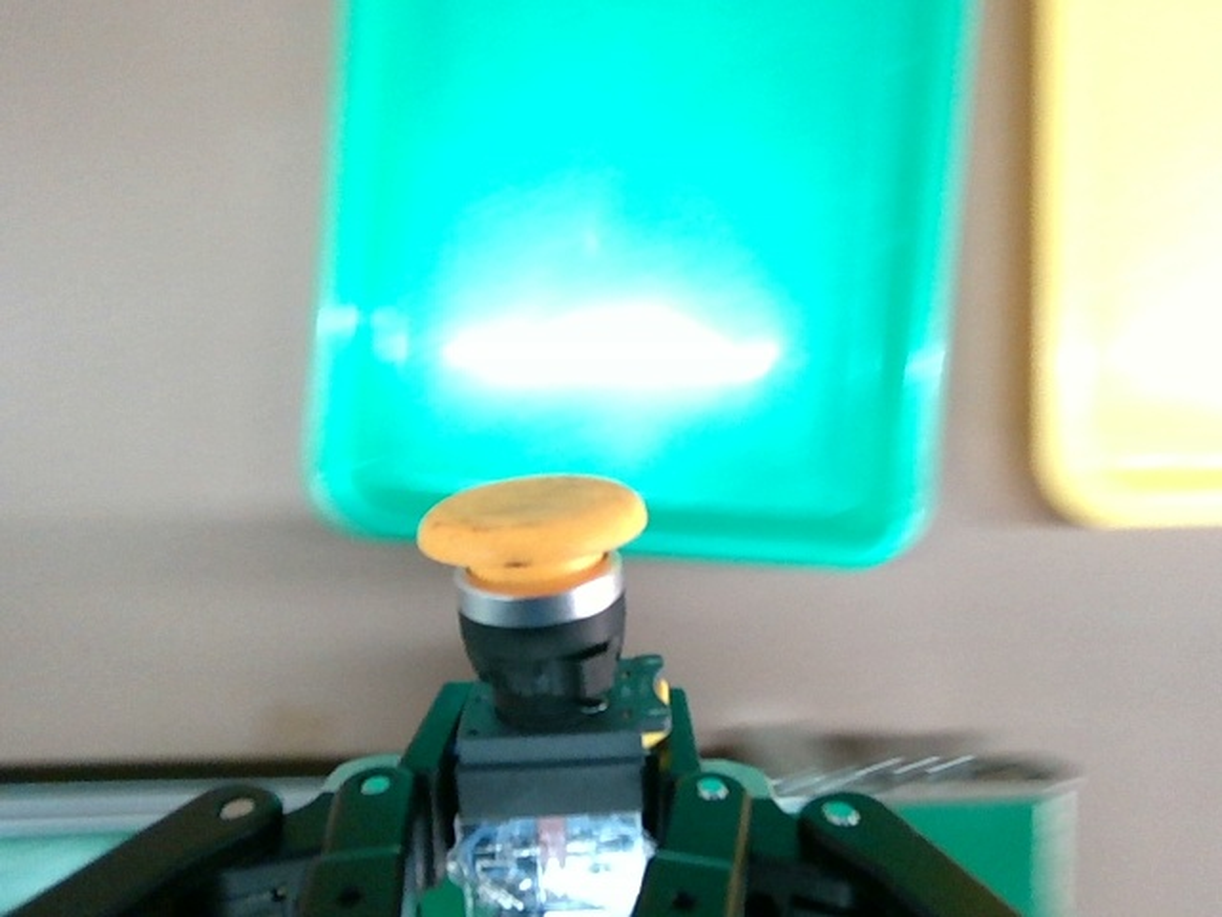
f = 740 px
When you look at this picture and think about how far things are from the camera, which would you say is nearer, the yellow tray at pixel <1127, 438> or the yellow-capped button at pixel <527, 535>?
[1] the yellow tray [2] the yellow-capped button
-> 2
